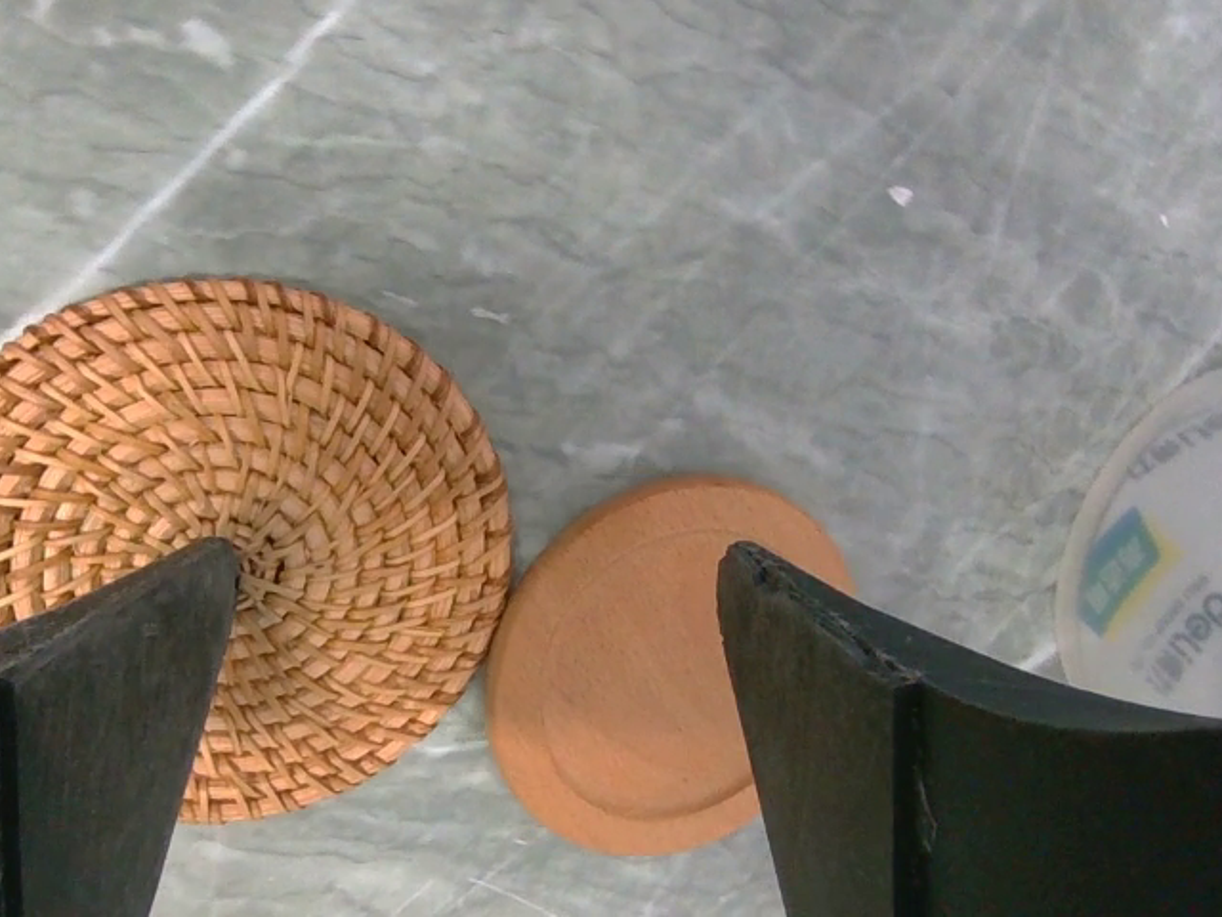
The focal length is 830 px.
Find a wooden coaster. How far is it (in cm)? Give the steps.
Location: (613, 721)
Endpoints: (578, 843), (728, 480)
Size in pixels = √((728 - 578)² + (843 - 480)²) = 393 px
Actual size ≈ 9.0 cm
Distance = focal length × actual size / size in pixels = 830 × 9.0 / 393 = 19.0 cm
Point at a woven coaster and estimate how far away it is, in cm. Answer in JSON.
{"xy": [203, 409], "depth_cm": 14.4}
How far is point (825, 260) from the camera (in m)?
0.176
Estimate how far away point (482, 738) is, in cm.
18.1
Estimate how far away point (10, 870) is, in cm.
8.3
